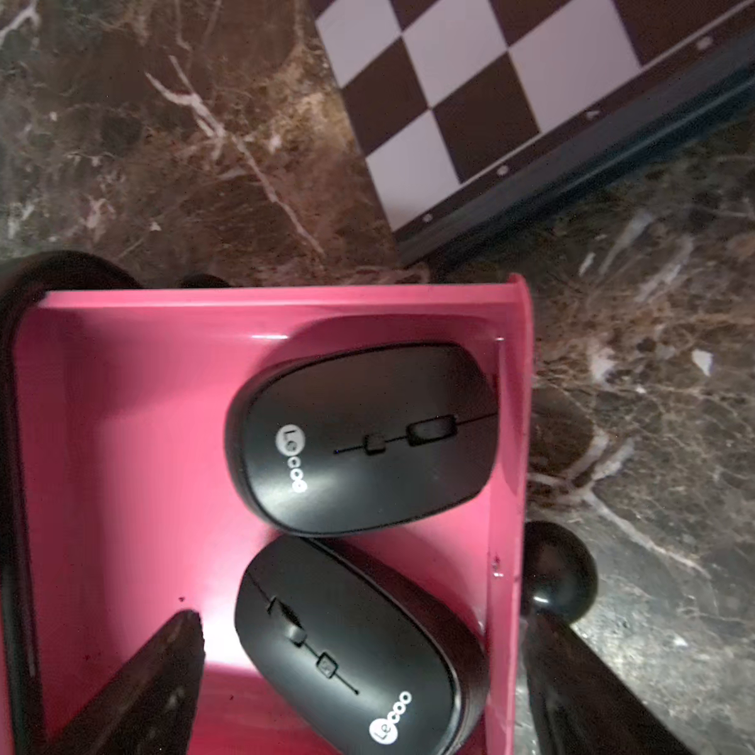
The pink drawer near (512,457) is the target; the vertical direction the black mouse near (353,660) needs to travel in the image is up.
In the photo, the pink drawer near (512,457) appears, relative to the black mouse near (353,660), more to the right.
